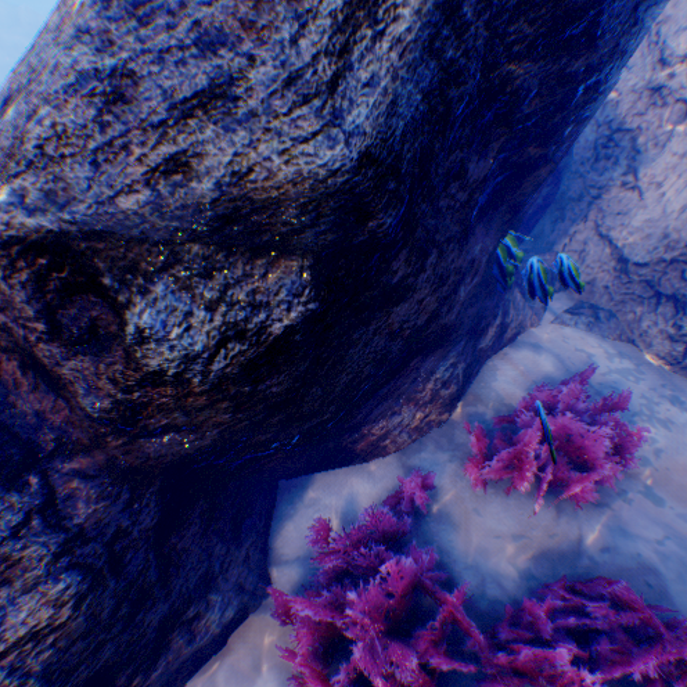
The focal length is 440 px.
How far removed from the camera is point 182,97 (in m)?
1.87

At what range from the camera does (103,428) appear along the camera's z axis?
95.5 inches

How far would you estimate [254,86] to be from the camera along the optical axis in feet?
6.01

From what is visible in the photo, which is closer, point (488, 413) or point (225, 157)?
point (225, 157)

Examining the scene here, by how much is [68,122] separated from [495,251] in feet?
11.0

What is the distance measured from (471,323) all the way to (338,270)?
8.07 feet

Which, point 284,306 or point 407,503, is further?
point 407,503

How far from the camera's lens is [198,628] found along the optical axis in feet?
10.2

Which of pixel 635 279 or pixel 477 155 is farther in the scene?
pixel 635 279

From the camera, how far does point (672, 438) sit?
4.29m

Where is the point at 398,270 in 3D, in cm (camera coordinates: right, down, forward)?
(33, -42, 265)

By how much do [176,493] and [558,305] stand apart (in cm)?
493

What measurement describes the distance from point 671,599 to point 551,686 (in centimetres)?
130

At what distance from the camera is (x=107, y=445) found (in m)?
2.53

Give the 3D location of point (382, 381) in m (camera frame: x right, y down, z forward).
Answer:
(0.32, 0.31, 3.49)

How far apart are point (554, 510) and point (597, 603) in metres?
0.86

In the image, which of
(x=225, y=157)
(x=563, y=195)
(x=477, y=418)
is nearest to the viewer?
(x=225, y=157)

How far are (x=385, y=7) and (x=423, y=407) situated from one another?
123 inches

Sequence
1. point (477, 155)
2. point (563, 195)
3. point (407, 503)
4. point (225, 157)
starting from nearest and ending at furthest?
point (225, 157) → point (477, 155) → point (407, 503) → point (563, 195)

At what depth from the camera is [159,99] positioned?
1879mm

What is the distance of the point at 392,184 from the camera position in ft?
6.93

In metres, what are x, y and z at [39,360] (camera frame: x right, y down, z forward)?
(-1.53, 0.10, 2.31)

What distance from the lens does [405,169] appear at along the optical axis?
2.16 m
